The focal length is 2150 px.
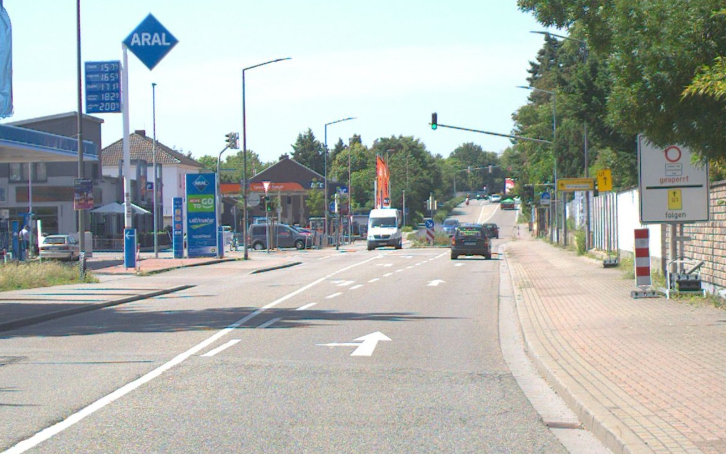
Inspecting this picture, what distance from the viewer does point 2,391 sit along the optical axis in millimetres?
19829

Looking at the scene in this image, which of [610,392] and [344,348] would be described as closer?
[610,392]

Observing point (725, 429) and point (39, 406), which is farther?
point (39, 406)

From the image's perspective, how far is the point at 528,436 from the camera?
51.3 feet

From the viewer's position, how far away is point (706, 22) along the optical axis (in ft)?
82.2

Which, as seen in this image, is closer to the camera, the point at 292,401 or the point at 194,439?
the point at 194,439

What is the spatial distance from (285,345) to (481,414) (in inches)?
354

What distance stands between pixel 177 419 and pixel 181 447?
2098 millimetres

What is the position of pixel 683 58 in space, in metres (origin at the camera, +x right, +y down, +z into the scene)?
(3.76, -1.97, 25.29)

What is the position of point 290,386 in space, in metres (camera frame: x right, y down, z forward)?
(-0.68, 1.48, 20.01)

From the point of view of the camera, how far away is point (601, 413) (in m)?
17.2

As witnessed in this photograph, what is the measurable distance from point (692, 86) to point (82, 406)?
10101 mm

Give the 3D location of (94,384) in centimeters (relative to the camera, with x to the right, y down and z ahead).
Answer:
(-259, 150, 2064)

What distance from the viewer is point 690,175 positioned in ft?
126

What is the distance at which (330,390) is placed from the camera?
19580 mm

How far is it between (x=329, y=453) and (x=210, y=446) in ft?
3.05

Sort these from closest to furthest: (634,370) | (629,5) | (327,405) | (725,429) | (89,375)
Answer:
(725,429) → (327,405) → (634,370) → (89,375) → (629,5)

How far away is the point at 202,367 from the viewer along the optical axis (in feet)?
74.5

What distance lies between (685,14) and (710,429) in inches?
452

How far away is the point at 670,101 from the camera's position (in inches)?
1014

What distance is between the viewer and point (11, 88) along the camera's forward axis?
2059 inches

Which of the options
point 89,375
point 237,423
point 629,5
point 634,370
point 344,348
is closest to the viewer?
point 237,423

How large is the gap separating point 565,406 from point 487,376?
2.86 m
